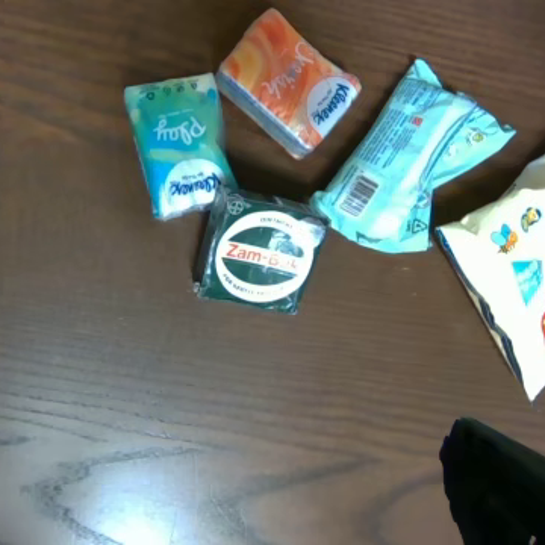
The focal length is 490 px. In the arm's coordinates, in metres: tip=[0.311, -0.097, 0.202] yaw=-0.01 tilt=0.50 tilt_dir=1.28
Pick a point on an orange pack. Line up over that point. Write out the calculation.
Orange pack: at (294, 91)
Going straight down, the gripper lands at: (148, 334)
Offset right in the picture: about 0.080 m
Offset up in the picture: about 0.144 m
Picture right, in the arm's axes = (cos(yaw), sin(yaw)) = (cos(-0.01), sin(-0.01)) = (1.000, -0.010)
Picture up, in the arm's axes = (-sin(yaw), cos(yaw)) = (0.010, 1.000)
Move = offset right * picture right + offset up * picture up = 0.080 * (1.000, -0.010) + 0.144 * (0.010, 1.000) = (0.081, 0.143) m
Target = tip + move = (0.311, -0.097) + (0.081, 0.143) = (0.392, 0.046) m
Length of the move = sqrt(0.081^2 + 0.143^2) = 0.164 m
Lined up before moving (within 0.02 m)? 0.164 >= 0.02, so no
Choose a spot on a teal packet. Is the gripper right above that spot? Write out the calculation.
Teal packet: at (435, 135)
Going straight down, the gripper lands at: (148, 334)
Offset right in the picture: about 0.165 m
Offset up in the picture: about 0.122 m
Picture right, in the arm's axes = (cos(yaw), sin(yaw)) = (cos(-0.01), sin(-0.01)) = (1.000, -0.010)
Picture up, in the arm's axes = (-sin(yaw), cos(yaw)) = (0.010, 1.000)
Move = offset right * picture right + offset up * picture up = 0.165 * (1.000, -0.010) + 0.122 * (0.010, 1.000) = (0.166, 0.120) m
Target = tip + move = (0.311, -0.097) + (0.166, 0.120) = (0.477, 0.023) m
Length of the move = sqrt(0.166^2 + 0.120^2) = 0.205 m
Lined up (within 0.02 m)? 0.205 >= 0.02, so no
